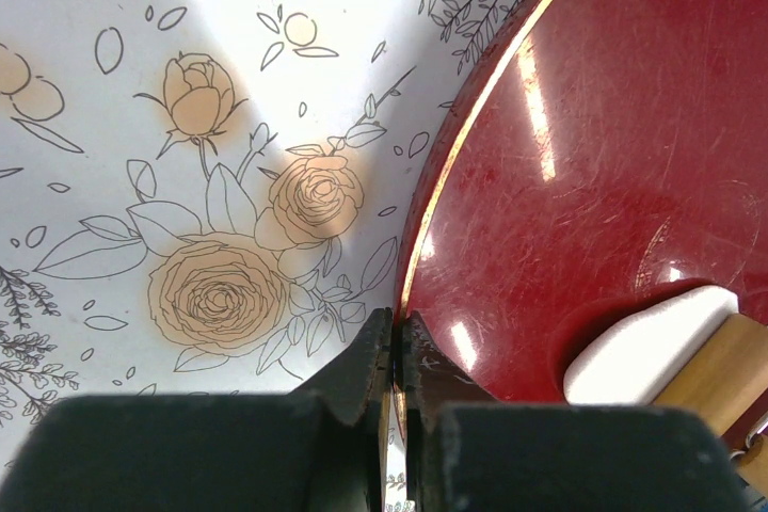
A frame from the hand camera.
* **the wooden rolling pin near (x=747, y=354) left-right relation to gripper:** right
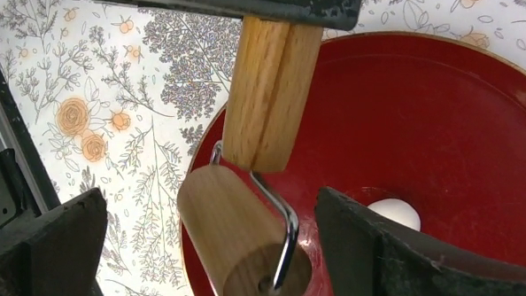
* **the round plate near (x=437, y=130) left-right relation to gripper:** right
